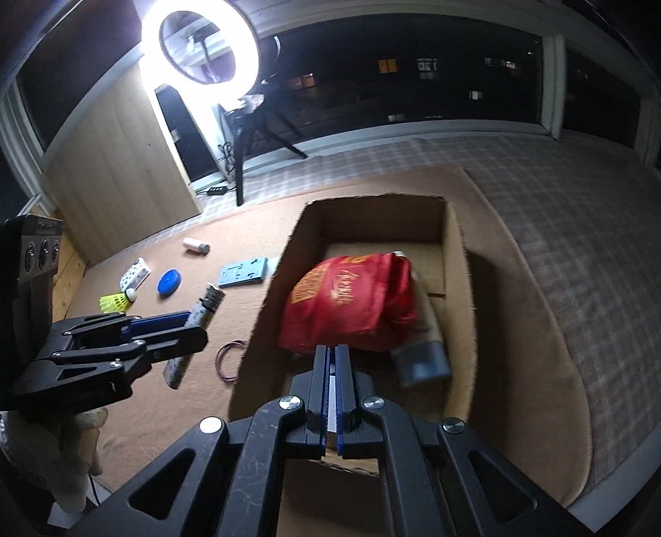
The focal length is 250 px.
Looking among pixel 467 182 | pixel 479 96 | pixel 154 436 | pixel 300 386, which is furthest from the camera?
pixel 479 96

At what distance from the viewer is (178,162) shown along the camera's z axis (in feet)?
1.380

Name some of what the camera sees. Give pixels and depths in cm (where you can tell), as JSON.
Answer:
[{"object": "lighter", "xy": [207, 306]}, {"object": "grey-capped tube", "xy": [426, 351], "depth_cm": 18.5}, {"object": "tripod", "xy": [239, 180], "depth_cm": 44.9}, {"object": "tissue pack", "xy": [134, 274], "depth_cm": 39.7}, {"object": "red bag", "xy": [347, 306], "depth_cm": 19.2}, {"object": "yellow shuttlecock", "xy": [118, 302], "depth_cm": 36.0}]

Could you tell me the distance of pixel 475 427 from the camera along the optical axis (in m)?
0.167

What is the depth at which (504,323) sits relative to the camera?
0.695 feet

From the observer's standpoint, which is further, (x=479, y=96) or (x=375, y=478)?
(x=479, y=96)

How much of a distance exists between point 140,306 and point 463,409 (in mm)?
499

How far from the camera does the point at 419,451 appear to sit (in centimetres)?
5.5

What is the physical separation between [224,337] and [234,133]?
0.386 m

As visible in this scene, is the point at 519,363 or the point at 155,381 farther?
the point at 155,381

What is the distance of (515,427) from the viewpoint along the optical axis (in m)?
0.153

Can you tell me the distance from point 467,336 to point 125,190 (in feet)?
2.340

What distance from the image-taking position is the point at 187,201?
479 mm

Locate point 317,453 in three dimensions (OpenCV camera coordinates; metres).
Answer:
(-0.004, 0.051, 0.065)

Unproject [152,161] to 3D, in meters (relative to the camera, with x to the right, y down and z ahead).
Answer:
(-0.389, -0.269, 0.403)

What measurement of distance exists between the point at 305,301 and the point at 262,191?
13.73 inches

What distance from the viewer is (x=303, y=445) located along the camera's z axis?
0.065m

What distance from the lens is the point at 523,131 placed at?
0.438 m
